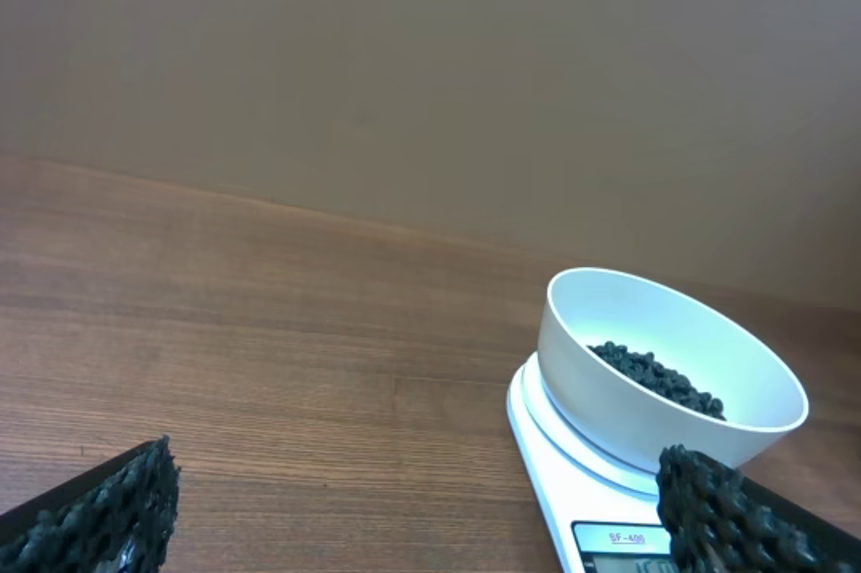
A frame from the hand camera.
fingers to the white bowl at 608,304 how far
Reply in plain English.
About 34.2 cm straight-line.
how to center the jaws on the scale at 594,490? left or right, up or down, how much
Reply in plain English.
The offset is 9.9 cm to the right and 17.2 cm down.
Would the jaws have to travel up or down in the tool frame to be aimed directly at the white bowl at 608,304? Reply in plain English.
To aim directly at the white bowl at 608,304, the end effector must shift, in its own frame, down.
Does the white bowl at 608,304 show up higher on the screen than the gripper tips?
Yes.
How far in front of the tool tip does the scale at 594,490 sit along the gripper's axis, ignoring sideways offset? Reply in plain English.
It's 15.4 cm.
